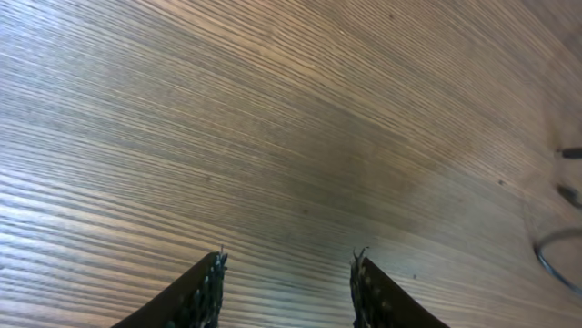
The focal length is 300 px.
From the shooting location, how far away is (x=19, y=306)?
196mm

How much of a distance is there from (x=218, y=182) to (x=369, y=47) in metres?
0.155

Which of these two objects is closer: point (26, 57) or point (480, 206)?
point (26, 57)

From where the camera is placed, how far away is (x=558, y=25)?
0.287 metres

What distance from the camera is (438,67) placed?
254 millimetres

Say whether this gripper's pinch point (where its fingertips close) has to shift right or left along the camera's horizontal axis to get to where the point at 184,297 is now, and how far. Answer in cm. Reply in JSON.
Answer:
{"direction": "left", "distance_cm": 2.2}

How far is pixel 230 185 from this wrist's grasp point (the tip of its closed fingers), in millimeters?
135

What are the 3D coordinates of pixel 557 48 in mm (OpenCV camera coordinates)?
(268, -117, 295)

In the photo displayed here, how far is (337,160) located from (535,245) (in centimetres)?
31.7

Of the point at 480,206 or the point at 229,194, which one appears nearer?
the point at 229,194

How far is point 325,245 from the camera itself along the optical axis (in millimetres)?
264

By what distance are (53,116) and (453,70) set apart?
303 mm

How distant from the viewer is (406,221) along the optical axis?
0.948 feet

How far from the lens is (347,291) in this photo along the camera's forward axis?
0.945 feet

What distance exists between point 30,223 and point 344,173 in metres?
0.222

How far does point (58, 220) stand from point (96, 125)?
0.068 meters

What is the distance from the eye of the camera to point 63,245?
195mm

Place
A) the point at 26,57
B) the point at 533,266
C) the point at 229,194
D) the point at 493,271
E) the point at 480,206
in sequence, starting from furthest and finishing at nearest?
the point at 533,266 > the point at 493,271 > the point at 480,206 > the point at 229,194 > the point at 26,57

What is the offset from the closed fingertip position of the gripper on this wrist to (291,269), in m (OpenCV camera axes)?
(0.001, 0.058, 0.164)

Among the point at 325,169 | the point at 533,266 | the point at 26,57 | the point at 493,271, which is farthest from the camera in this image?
the point at 533,266

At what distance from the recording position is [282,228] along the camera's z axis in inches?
9.65

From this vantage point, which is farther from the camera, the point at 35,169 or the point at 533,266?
the point at 533,266

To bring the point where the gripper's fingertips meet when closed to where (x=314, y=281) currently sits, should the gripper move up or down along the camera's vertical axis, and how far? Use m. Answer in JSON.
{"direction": "down", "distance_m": 0.073}

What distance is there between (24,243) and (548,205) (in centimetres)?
51.6

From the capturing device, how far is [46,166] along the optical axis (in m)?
0.180

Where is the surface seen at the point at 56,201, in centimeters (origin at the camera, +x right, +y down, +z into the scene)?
(-15.0, 2.4, 18.7)

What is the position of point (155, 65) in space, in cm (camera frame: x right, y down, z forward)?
(-8.6, -6.3, 18.5)
